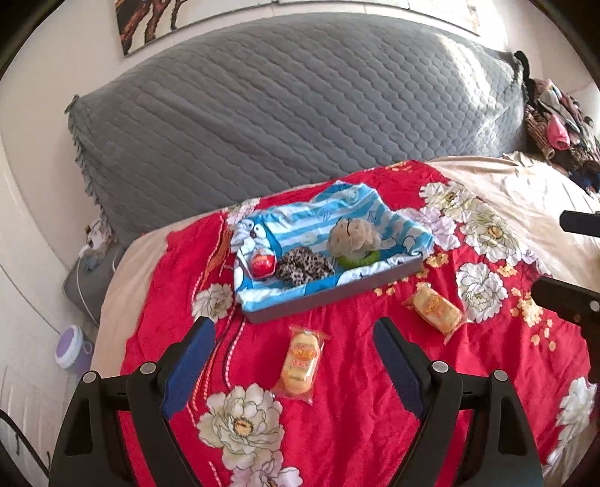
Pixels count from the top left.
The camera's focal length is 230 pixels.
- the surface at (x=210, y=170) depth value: 62 centimeters.
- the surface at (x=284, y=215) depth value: 49 centimeters.
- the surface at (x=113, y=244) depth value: 74 centimeters.
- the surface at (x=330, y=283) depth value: 33 centimeters.
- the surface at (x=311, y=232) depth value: 48 centimeters.
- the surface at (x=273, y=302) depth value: 33 centimeters.
